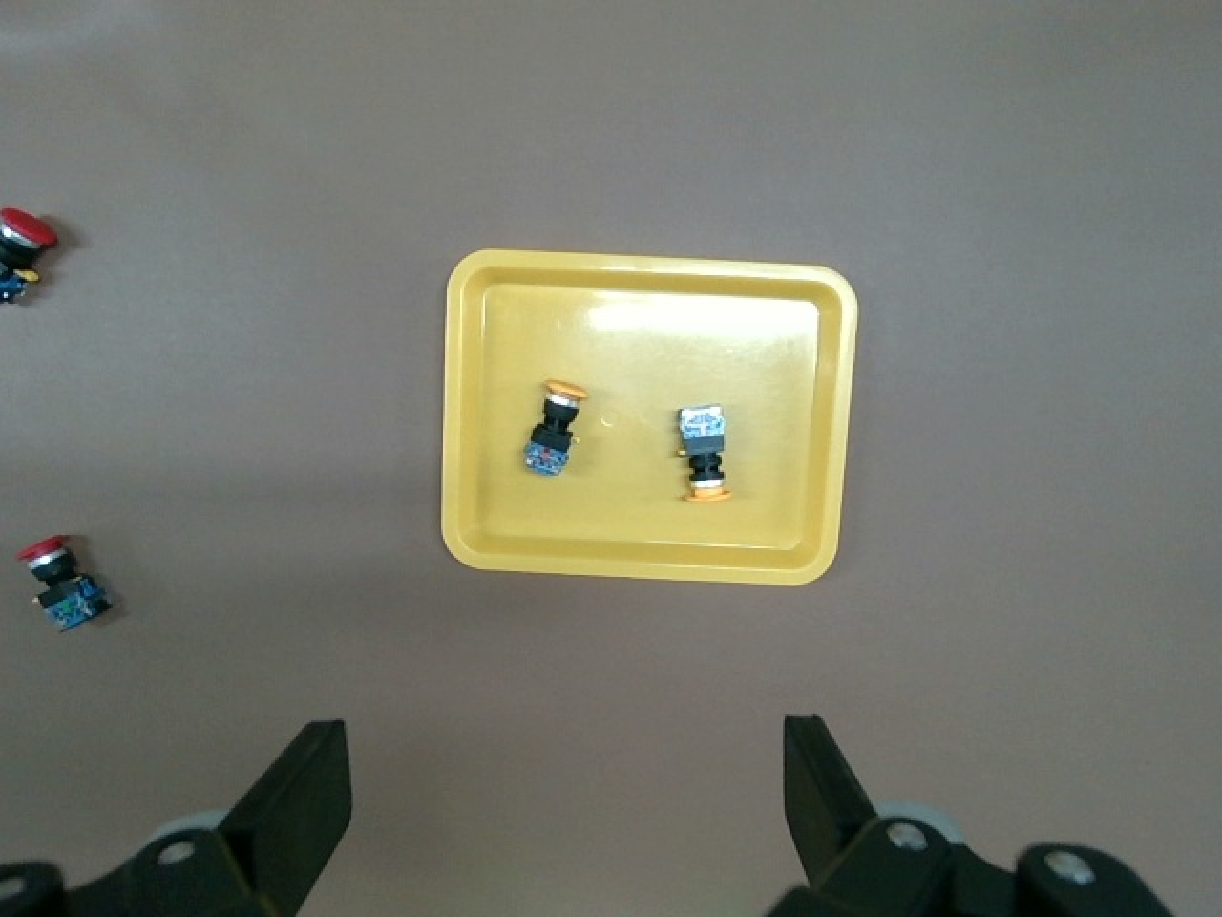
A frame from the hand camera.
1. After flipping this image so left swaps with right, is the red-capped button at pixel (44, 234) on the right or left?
Right
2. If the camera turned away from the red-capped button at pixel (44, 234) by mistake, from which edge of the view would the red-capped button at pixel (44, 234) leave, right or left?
Left
